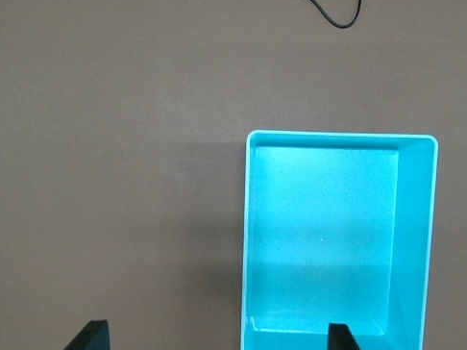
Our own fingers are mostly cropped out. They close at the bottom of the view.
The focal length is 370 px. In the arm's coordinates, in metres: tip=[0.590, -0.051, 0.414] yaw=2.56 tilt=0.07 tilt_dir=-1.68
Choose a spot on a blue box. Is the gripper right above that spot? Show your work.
Blue box: at (338, 205)
Going straight down, the gripper lands at: (243, 230)
Error right in the image ≈ 0.144 m
Error up in the image ≈ 0.022 m
Image right, in the arm's axes = (cos(yaw), sin(yaw)) = (cos(2.56), sin(2.56)) = (-0.836, 0.549)
Image up, in the arm's axes = (-sin(yaw), cos(yaw)) = (-0.549, -0.836)
Move = error right × image right + error up × image up = 0.144 × (-0.836, 0.549) + 0.022 × (-0.549, -0.836) = (-0.132, 0.061) m
New position = tip + move = (0.590, -0.051) + (-0.132, 0.061) = (0.458, 0.010) m
Length of the move = √((-0.132)² + 0.061²) = 0.145 m
Lined up (within 0.02 m)? 0.145 ≥ 0.02, so no
